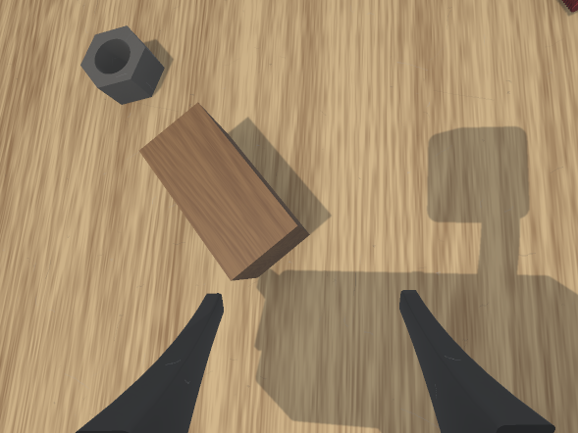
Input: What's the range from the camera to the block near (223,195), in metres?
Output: I'd estimate 0.121 metres.
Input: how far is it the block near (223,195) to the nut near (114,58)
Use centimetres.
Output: Looks like 12.0 centimetres.
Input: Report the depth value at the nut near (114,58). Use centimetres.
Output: Somewhere near 17.5 centimetres.
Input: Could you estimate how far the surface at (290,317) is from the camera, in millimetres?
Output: 140 millimetres.
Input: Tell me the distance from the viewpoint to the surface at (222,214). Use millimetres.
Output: 120 millimetres or so.
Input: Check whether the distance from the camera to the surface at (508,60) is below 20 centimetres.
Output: yes
